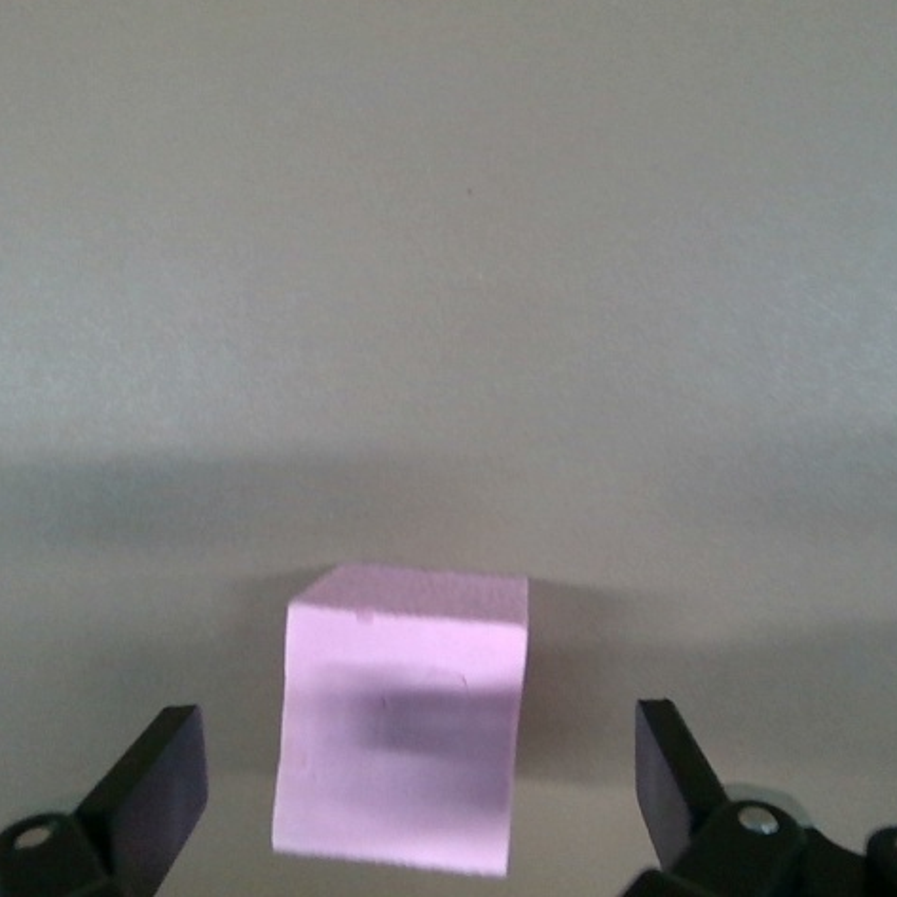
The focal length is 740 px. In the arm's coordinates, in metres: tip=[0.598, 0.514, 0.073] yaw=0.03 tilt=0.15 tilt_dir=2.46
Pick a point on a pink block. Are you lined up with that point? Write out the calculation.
Pink block: pixel (406, 717)
Where the gripper would land: (433, 688)
Offset right in the picture ≈ -0.007 m
Offset up in the picture ≈ -0.008 m
Picture right, in the arm's axes = (cos(yaw), sin(yaw)) = (cos(0.03), sin(0.03)) = (1.000, 0.030)
Picture up, in the arm's axes = (-sin(yaw), cos(yaw)) = (-0.030, 1.000)
Move = offset right × picture right + offset up × picture up = -0.007 × (1.000, 0.030) + (-0.008) × (-0.030, 1.000) = (-0.007, -0.008) m
Goal = tip + move = (0.598, 0.514) + (-0.007, -0.008) = (0.591, 0.506) m
Distance to move = √((-0.007)² + (-0.008)²) = 0.011 m
Lined up (within 0.02 m)? 0.011 < 0.02, so yes
